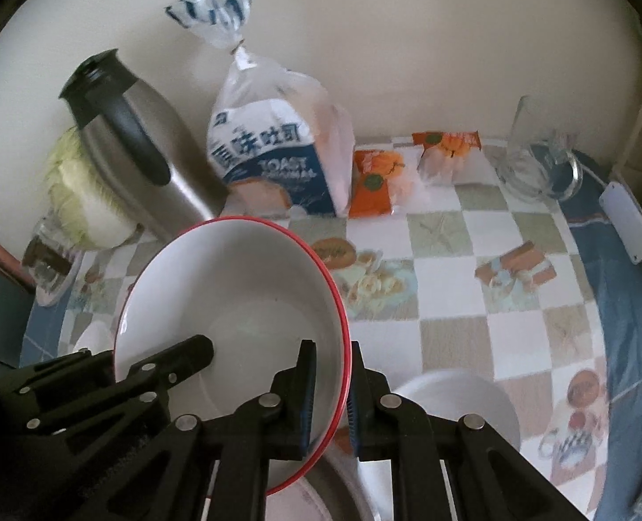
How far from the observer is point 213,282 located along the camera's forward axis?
141 mm

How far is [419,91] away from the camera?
295mm

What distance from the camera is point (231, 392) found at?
139 millimetres

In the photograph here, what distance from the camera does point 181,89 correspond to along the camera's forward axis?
0.958ft

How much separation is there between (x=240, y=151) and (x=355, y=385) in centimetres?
22.0

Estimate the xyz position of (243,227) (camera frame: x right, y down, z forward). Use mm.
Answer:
(-34, -15, 116)

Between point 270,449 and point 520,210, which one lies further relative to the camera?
point 520,210

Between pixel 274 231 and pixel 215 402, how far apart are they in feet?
0.358

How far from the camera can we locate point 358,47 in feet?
0.827

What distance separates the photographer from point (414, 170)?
0.883 feet

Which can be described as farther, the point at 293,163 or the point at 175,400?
the point at 293,163

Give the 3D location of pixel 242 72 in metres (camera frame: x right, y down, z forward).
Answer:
(-0.073, -0.176, 0.200)

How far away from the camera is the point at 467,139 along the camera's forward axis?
27.7 cm

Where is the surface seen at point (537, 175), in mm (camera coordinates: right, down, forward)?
(267, -111, 246)

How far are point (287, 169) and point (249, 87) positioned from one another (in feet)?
0.288

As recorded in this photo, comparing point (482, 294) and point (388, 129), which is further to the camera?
point (388, 129)

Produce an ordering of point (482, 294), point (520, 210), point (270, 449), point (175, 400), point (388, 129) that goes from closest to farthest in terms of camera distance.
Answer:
point (270, 449) → point (175, 400) → point (482, 294) → point (520, 210) → point (388, 129)

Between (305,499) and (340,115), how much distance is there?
12.98 inches

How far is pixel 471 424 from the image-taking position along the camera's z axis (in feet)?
0.194

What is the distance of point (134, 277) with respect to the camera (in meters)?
0.332

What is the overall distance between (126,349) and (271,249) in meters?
0.090

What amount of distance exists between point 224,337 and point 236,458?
10.6 cm

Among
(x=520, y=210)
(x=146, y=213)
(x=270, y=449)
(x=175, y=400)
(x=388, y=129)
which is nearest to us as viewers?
(x=270, y=449)
